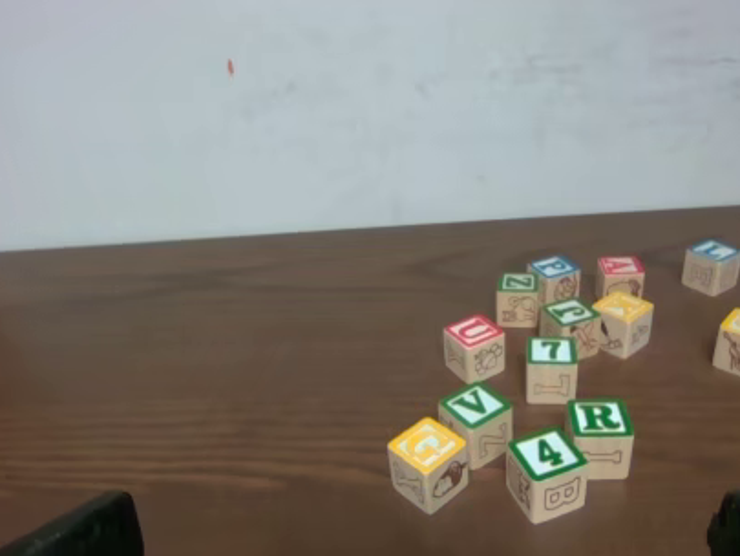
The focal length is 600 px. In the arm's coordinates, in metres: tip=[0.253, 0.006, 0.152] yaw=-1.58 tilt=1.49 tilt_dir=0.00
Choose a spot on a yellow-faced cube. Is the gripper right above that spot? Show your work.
Yellow-faced cube: at (424, 450)
Spot straight below the gripper: below the image
Offset right in the image ≈ -0.005 m
Offset up in the image ≈ 0.155 m
Image right, in the arm's axes = (cos(yaw), sin(yaw)) = (cos(-1.58), sin(-1.58)) = (-0.009, -1.000)
Image up, in the arm's axes = (-sin(yaw), cos(yaw)) = (1.000, -0.009)
Move = offset right * image right + offset up * image up = -0.005 * (-0.009, -1.000) + 0.155 * (1.000, -0.009) = (0.155, 0.004) m
Target = tip + move = (0.253, 0.006) + (0.155, 0.004) = (0.408, 0.010) m
Distance to move = sqrt(0.155^2 + 0.004^2) = 0.155 m
Lined up (within 0.02 m)? 0.155 >= 0.02, so no
